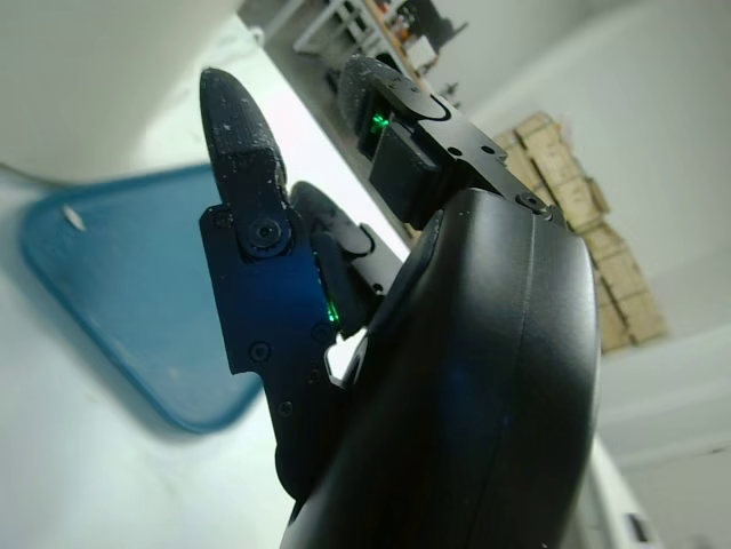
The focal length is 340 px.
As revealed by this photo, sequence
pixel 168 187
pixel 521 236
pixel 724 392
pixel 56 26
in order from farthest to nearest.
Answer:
pixel 724 392 → pixel 168 187 → pixel 56 26 → pixel 521 236

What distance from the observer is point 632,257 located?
8.782 feet

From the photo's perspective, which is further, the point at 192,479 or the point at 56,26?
the point at 192,479

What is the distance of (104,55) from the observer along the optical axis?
0.15 metres

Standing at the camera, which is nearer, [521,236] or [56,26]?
[521,236]

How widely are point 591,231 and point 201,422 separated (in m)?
3.49

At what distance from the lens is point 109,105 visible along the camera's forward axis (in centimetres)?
16.9

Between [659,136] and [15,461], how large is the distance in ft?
13.19

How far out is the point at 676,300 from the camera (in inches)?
109.40

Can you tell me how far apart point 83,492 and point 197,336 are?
0.311 feet

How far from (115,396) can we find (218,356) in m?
0.06

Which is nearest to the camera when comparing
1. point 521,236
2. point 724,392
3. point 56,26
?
point 521,236

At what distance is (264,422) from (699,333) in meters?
3.66

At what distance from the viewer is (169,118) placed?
0.30 meters

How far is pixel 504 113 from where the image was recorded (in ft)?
10.91

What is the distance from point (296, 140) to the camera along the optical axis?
497 millimetres

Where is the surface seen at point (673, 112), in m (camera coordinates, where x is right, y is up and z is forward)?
(2.646, 1.308, 2.779)

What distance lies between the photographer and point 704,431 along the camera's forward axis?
8.761 ft

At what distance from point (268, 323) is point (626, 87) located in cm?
400.8

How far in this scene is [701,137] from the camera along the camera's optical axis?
271.7 cm

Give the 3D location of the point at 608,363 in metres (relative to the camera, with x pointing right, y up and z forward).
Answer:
(2.166, -0.792, 2.913)

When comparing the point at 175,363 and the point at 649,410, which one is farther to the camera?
the point at 649,410

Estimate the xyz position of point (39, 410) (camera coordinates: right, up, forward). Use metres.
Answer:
(-0.143, -0.063, 0.152)
